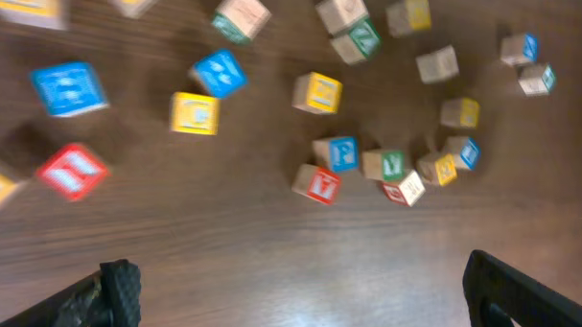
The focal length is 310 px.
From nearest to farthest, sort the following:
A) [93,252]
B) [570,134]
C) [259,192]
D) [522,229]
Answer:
1. [93,252]
2. [259,192]
3. [522,229]
4. [570,134]

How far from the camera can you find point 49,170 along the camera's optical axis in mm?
207

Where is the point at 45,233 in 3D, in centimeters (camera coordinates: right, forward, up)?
(-18.7, 23.5, -5.3)

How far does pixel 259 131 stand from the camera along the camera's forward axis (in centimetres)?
30.3

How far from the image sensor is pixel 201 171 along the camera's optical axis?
0.926 ft

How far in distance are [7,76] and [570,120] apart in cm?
77.9

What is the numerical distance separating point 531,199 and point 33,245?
66.5cm

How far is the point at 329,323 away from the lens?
0.359 m

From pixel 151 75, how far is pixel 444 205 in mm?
388

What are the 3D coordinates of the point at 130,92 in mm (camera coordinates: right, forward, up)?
(-130, 252, 58)

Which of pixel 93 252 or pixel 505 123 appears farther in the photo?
pixel 505 123

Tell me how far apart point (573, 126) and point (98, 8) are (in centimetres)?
74.0

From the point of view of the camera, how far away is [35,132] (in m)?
0.227

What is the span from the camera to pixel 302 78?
1.012 ft

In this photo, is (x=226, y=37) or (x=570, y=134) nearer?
(x=226, y=37)

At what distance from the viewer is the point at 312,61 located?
0.322 metres

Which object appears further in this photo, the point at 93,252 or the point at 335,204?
the point at 335,204

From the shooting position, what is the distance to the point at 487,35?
1.440ft

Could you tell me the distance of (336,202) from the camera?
348 millimetres

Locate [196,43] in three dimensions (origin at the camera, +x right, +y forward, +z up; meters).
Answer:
(-0.083, 0.271, 0.104)

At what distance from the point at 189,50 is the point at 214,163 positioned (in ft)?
0.331

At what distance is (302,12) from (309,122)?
0.359ft

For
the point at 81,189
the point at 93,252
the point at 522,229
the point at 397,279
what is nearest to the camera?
the point at 81,189
